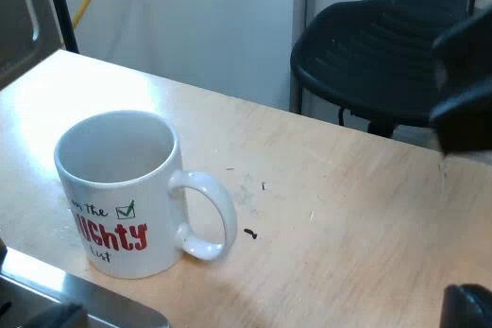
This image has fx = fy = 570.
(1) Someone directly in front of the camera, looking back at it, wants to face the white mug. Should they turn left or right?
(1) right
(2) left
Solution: (1) right
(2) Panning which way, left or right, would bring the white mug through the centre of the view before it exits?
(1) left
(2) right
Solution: (1) left
